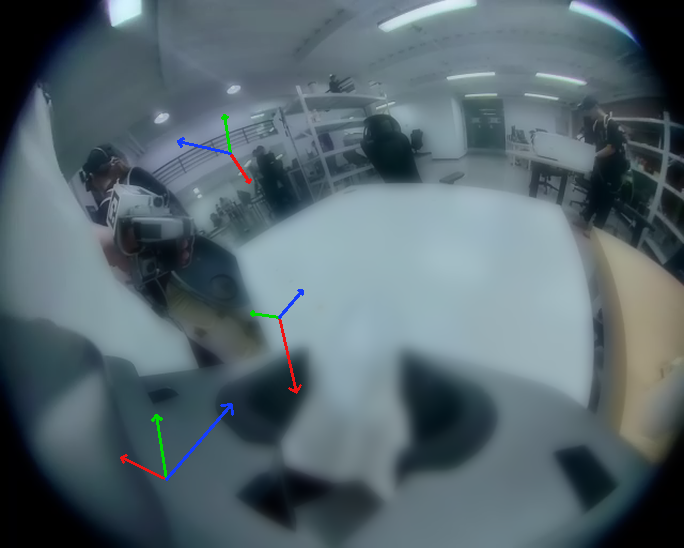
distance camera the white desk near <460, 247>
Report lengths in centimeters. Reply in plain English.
Roughly 21.5 centimeters.
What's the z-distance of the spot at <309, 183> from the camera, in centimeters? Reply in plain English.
244.2 centimeters from the camera.
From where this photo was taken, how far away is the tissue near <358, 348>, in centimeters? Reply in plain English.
The depth is 15.2 centimeters.
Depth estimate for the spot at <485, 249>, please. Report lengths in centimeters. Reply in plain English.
It's 19.5 centimeters away.
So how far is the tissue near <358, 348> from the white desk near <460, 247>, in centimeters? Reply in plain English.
20.4 centimeters or so.
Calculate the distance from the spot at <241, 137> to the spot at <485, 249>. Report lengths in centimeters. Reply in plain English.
It comes to 866.2 centimeters.
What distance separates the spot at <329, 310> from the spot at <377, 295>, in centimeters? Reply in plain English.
Best guess: 6.3 centimeters.
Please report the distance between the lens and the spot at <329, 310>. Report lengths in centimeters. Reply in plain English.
I'd say 19.9 centimeters.
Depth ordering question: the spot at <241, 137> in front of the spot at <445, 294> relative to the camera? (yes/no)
no
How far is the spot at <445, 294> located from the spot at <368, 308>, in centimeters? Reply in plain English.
~9.0 centimeters
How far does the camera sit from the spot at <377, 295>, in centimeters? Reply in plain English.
The depth is 19.6 centimeters.
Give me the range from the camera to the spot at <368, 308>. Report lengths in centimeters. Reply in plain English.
About 18.6 centimeters.
